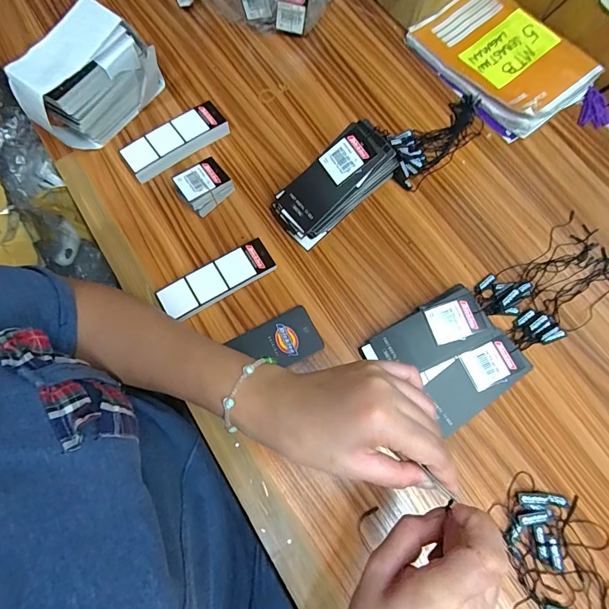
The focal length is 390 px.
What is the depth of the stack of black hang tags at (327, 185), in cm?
40.6
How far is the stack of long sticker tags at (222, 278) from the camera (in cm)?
40.1
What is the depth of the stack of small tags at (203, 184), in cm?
42.4
